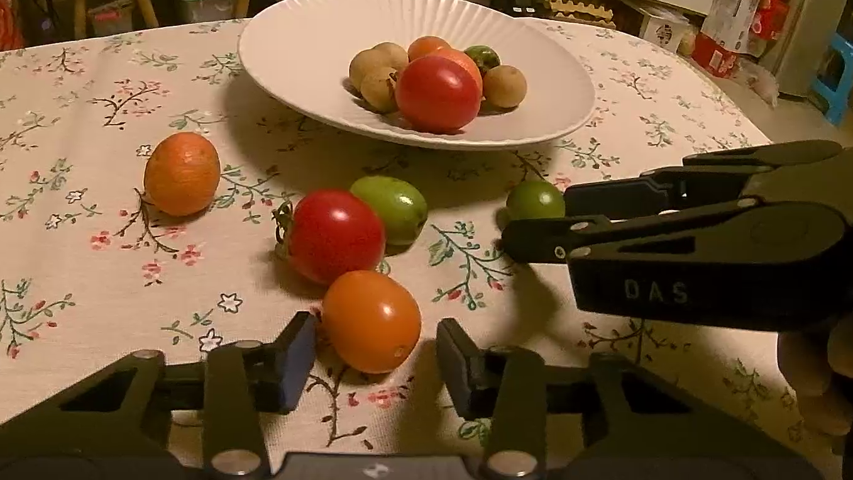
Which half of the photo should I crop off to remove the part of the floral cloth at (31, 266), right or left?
left
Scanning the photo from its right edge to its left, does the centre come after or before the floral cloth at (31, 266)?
before
